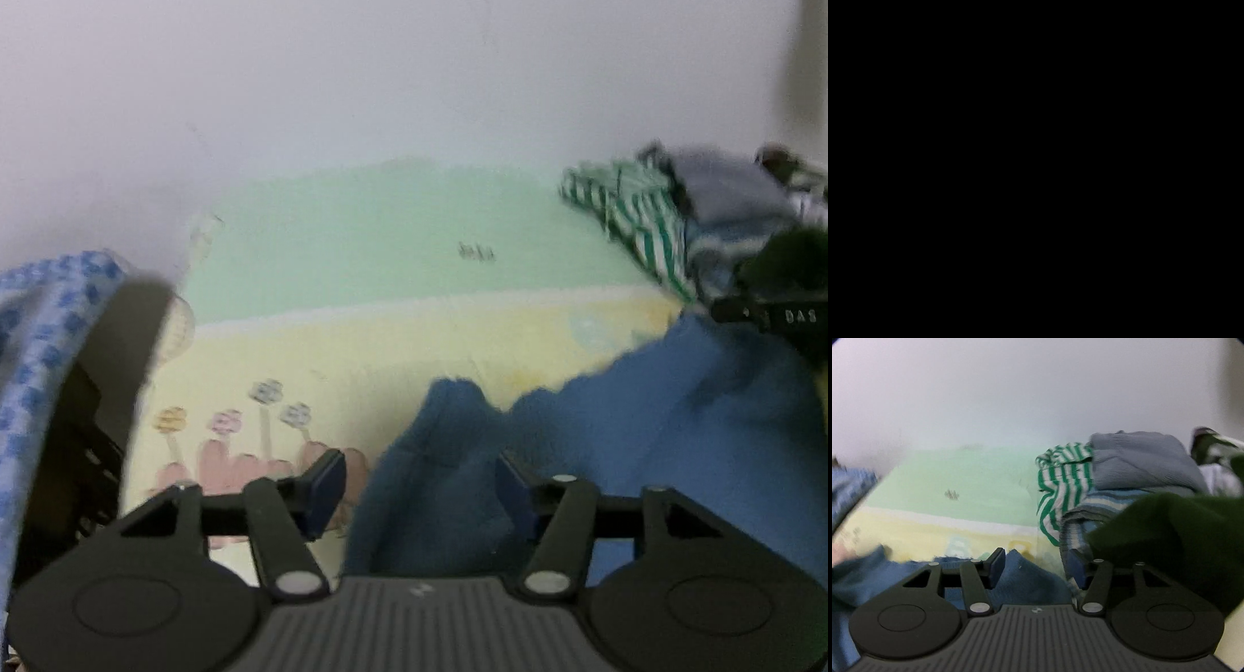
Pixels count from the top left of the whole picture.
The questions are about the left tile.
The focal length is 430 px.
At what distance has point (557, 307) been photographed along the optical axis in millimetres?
316

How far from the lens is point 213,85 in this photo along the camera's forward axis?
1.134 ft

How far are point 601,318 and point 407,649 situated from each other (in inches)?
12.32

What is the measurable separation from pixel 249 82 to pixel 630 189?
0.412 meters

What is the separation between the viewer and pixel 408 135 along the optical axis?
440 millimetres

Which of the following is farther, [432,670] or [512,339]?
[512,339]

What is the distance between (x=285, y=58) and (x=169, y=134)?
14.7 centimetres

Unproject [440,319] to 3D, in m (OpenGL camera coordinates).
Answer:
(0.019, 0.011, -0.295)

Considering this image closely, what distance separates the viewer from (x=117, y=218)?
410 millimetres

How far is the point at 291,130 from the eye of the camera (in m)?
0.406

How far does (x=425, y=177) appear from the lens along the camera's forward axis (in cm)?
44.9

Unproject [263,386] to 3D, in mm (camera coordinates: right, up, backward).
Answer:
(-90, -30, -240)

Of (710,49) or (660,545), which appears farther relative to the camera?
(710,49)

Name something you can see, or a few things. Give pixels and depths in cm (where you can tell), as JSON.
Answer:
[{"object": "blue checked cloth", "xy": [15, 404]}, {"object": "blue knit garment", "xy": [669, 433]}, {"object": "printed bed sheet", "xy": [414, 319], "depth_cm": 29.2}]

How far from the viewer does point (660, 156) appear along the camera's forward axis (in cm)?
39.4

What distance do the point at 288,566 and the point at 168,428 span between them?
19.4cm

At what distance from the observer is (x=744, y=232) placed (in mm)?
347
